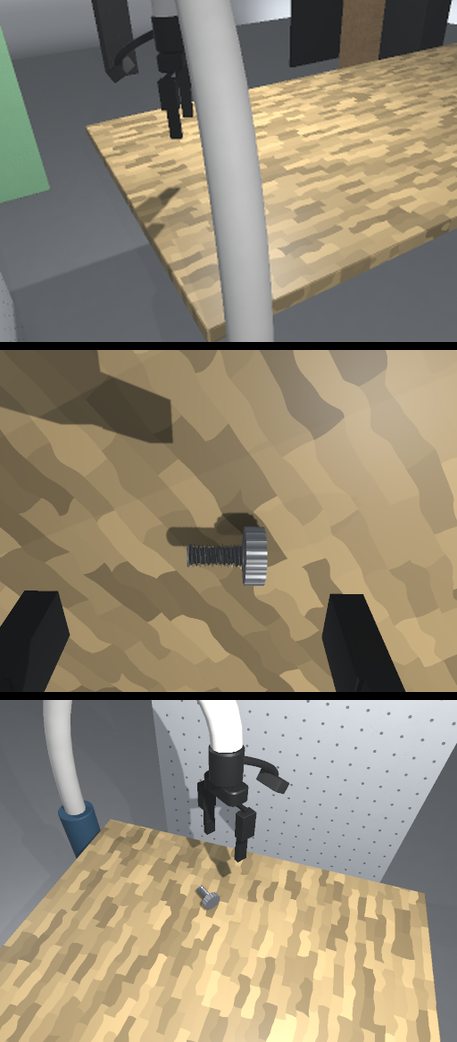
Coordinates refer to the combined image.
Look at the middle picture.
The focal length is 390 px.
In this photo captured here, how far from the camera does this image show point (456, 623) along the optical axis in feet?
1.06

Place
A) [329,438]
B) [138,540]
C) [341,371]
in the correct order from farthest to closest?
[138,540]
[329,438]
[341,371]

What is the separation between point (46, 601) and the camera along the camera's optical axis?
12.5 centimetres

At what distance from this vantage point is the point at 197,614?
0.31 metres

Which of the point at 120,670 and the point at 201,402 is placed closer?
the point at 201,402

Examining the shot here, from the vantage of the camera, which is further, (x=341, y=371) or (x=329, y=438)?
(x=329, y=438)

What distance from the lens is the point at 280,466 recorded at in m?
0.24

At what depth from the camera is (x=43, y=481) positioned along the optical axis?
24.6 cm

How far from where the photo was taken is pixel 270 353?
0.21 metres

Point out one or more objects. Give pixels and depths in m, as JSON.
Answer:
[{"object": "bolt", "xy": [237, 556], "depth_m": 0.253}]

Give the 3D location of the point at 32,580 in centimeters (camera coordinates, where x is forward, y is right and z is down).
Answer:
(28.8, -14.3, 4.4)

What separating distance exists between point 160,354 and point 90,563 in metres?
0.15

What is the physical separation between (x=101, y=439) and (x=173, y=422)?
4.4 cm

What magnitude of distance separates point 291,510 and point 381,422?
7.6 cm

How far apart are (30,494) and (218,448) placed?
0.12 metres

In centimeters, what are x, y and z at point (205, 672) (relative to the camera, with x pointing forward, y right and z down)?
(34.7, -2.0, 13.3)

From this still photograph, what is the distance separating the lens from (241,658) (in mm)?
339

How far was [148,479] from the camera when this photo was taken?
24.7cm
